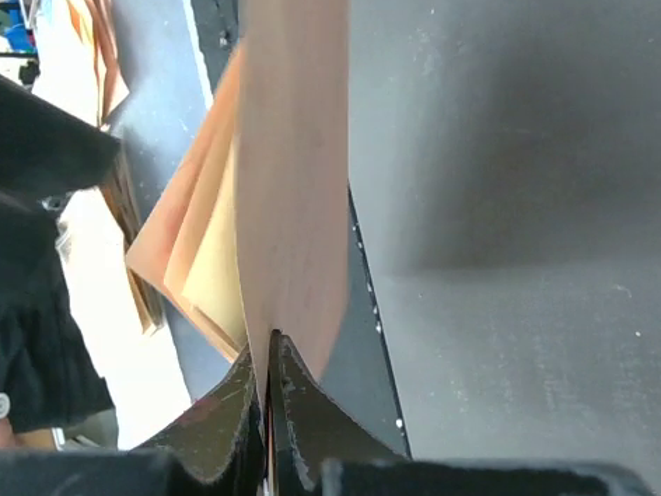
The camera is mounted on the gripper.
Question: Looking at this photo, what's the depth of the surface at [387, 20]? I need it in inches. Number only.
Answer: 10.4

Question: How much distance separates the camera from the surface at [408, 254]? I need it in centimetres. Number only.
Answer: 27.8

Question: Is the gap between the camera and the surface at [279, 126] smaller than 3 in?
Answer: Nope

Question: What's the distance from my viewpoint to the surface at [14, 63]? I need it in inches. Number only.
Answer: 127.0

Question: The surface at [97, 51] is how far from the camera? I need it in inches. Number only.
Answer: 19.9

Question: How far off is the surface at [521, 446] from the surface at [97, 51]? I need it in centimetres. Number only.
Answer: 48.4

